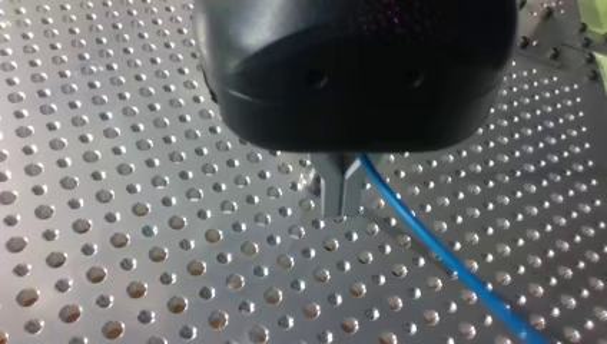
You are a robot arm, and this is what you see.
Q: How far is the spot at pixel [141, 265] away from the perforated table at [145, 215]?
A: 2.9 centimetres
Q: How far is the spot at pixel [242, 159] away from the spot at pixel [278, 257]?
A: 6.7 centimetres
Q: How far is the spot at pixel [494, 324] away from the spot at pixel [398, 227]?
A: 7.2 centimetres
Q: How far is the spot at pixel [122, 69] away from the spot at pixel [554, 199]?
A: 30.6 centimetres
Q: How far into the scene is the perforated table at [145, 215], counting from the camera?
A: 22.7 centimetres
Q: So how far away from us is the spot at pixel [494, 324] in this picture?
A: 23.3 centimetres
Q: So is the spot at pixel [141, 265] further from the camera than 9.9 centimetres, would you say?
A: yes
